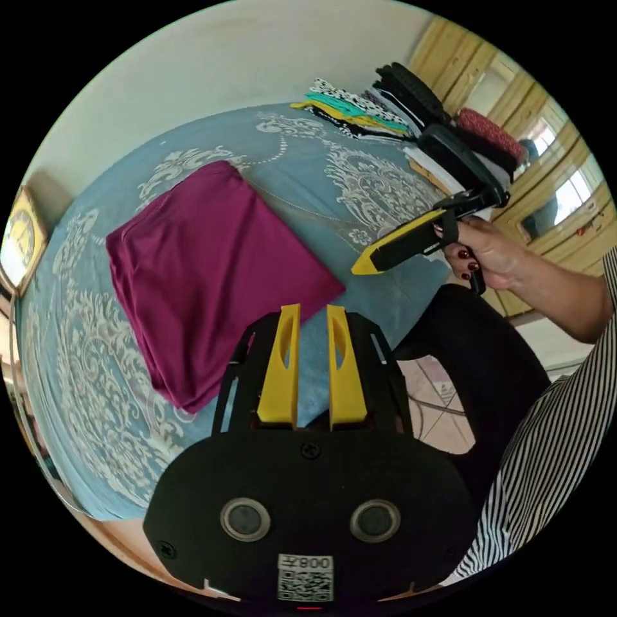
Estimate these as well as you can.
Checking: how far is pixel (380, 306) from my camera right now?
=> 249 mm.
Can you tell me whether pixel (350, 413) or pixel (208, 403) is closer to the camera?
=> Pixel (350, 413).
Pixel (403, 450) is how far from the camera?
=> 44 mm.
